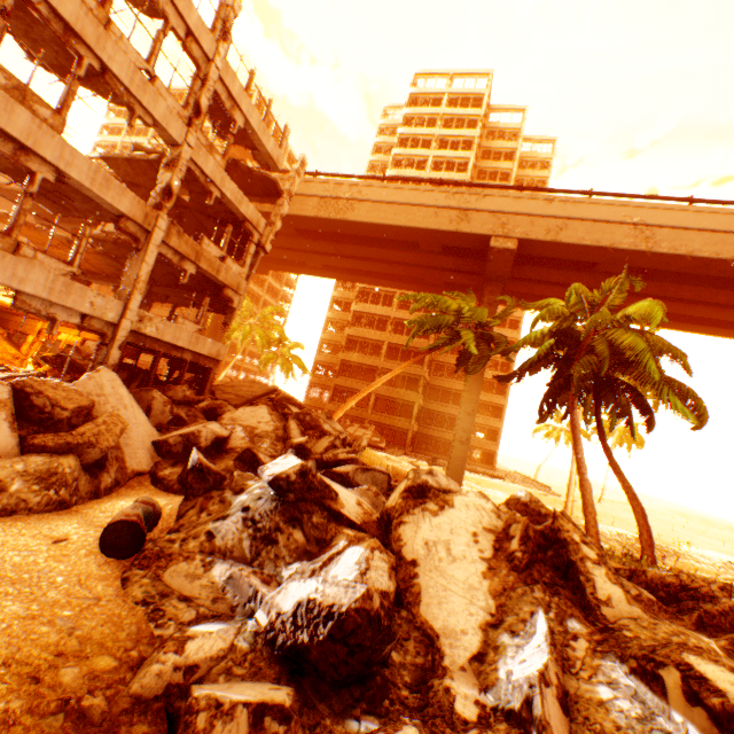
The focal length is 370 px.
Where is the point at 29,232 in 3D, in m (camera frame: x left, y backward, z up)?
(14.84, -16.12, 5.92)

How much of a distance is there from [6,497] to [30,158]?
24.6 ft

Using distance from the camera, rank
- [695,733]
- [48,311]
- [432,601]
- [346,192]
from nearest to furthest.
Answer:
1. [695,733]
2. [432,601]
3. [48,311]
4. [346,192]

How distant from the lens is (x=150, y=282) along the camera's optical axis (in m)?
17.6

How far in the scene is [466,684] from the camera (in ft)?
11.7

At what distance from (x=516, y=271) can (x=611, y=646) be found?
27.1 m

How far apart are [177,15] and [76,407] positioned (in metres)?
11.6

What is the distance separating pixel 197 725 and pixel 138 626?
1.50 m

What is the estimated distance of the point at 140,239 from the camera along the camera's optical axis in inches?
436

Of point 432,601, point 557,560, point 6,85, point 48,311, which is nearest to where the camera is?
point 432,601

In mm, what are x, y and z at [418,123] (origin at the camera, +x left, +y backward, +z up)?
(-6497, -46719, 31024)

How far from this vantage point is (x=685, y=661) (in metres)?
2.98

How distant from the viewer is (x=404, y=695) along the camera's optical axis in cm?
348

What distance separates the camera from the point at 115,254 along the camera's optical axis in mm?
15625

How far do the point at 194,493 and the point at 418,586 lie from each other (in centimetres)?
406

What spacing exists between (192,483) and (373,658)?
433 centimetres

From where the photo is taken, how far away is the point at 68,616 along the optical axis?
11.7 ft

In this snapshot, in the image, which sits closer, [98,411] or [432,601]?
[432,601]

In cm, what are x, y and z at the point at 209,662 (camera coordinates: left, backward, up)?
(144, -335, -270)

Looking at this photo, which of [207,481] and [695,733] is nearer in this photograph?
[695,733]

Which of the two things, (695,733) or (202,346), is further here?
(202,346)

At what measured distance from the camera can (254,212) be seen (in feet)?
51.9

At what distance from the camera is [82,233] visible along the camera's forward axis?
955 centimetres
